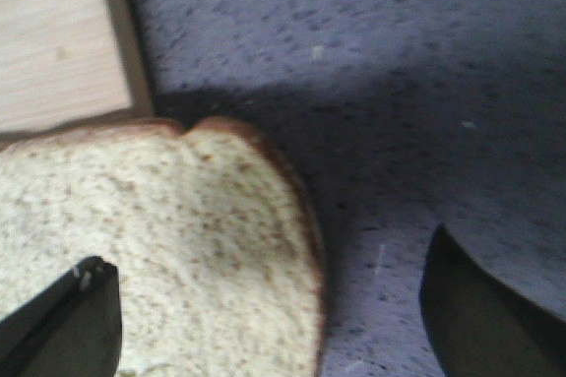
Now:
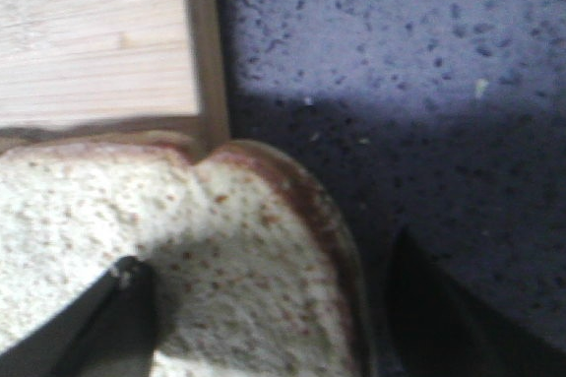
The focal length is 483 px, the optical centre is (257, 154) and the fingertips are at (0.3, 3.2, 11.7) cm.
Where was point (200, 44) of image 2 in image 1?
[124, 48]
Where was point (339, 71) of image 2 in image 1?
[223, 55]
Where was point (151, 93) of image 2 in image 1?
[88, 90]
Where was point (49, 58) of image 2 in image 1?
out of view
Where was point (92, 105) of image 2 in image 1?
[38, 109]
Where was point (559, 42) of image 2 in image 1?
[356, 15]
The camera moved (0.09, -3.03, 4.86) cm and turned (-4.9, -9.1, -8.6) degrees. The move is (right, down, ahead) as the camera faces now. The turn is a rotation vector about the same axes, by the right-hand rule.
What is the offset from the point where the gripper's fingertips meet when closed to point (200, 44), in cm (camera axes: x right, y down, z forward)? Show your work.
Same point in image 1: (124, 48)
Lens distortion: small
With the camera's turn undone = (124, 48) rotated by (4.9, 9.1, 8.6) degrees = (221, -6)
Parallax in y = -6 - 44 = -50 px
Pixels from centre = -6 - 154 = -160 px
Depth = (focal length * move down - pixels from centre * move ahead) / parallax = (483 * (-3.03) - (-160) * 4.86) / (-50) = (-1463.49 - (-777.6)) / (-50) = -685.89 / (-50) = 13.7 cm
Right of the camera = (x - centre x) * depth / focal length = (200 - 257) * 13.7 / 483 = -1.6 cm
Down from the camera = (y - centre y) * depth / focal length = (44 - 154) * 13.7 / 483 = -3.1 cm
Offset = (right, down, depth) - fingertips = (-1.6, -3.1, 13.7) - (0.3, 3.2, 11.7) = (-1.9, -6.3, 2.0) cm
Would closing now pinch that exact spot? no
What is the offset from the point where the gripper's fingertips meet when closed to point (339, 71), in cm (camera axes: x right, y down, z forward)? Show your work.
Same point in image 1: (223, 55)
Lens distortion: small
With the camera's turn undone = (223, 55) rotated by (4.9, 9.1, 8.6) degrees = (319, 12)
Parallax in y = 12 - 71 = -59 px
Pixels from centre = 12 - 154 = -142 px
Depth = (focal length * move down - pixels from centre * move ahead) / parallax = (483 * (-3.03) - (-142) * 4.86) / (-59) = (-1463.49 - (-690.12)) / (-59) = -773.37 / (-59) = 13.1 cm
Right of the camera = (x - centre x) * depth / focal length = (339 - 257) * 13.1 / 483 = 2.2 cm
Down from the camera = (y - centre y) * depth / focal length = (71 - 154) * 13.1 / 483 = -2.3 cm
Offset = (right, down, depth) - fingertips = (2.2, -2.3, 13.1) - (0.3, 3.2, 11.7) = (1.9, -5.5, 1.4) cm
Would closing now pinch that exact spot? no
